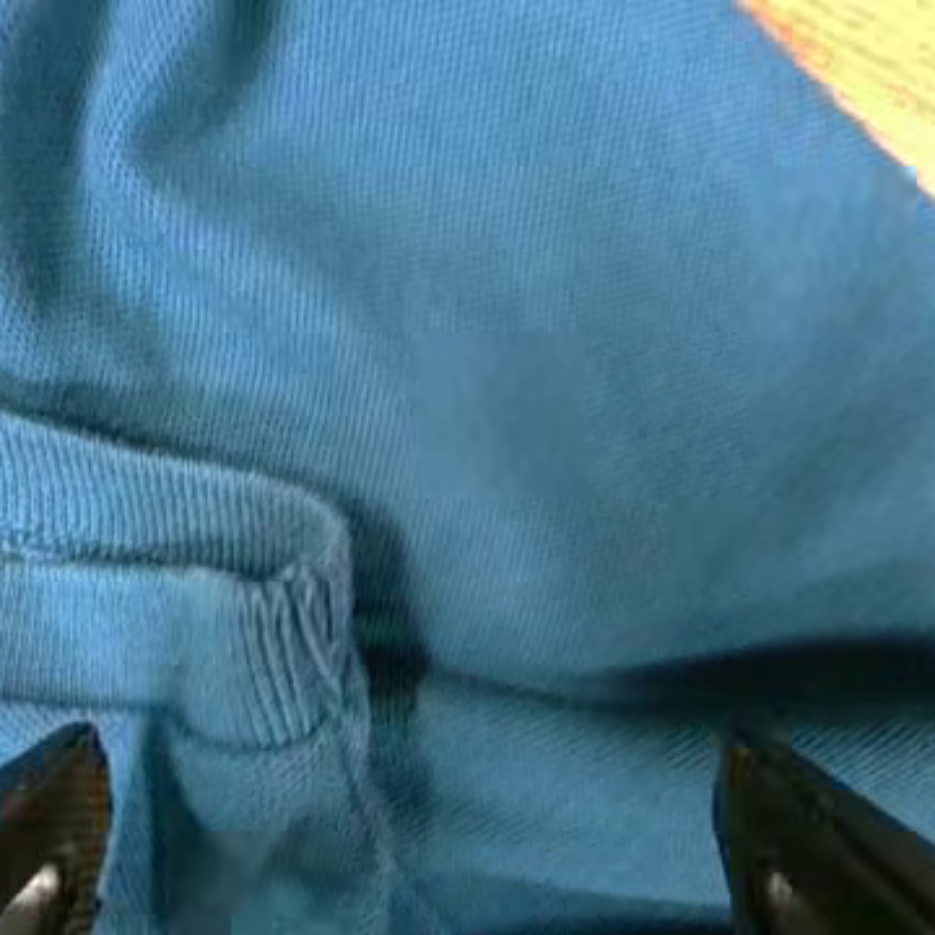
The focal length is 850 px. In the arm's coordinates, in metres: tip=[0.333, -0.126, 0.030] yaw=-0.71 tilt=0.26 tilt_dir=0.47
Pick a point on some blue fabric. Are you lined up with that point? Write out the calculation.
Blue fabric: at (362, 393)
Spot straight below the gripper: (391, 653)
Offset right in the picture ~ -0.004 m
Offset up in the picture ~ 0.039 m
Picture right, in the arm's axes = (cos(yaw), sin(yaw)) = (cos(-0.71), sin(-0.71)) = (0.758, -0.652)
Picture up, in the arm's axes = (-sin(yaw), cos(yaw)) = (0.652, 0.758)
Move = offset right * picture right + offset up * picture up = -0.004 * (0.758, -0.652) + 0.039 * (0.652, 0.758) = (0.022, 0.032) m
Goal = tip + move = (0.333, -0.126) + (0.022, 0.032) = (0.355, -0.094) m
Length of the move = sqrt(0.022**2 + 0.032**2) = 0.039 m
Lined up (within 0.02 m)? 0.039 >= 0.02, so no
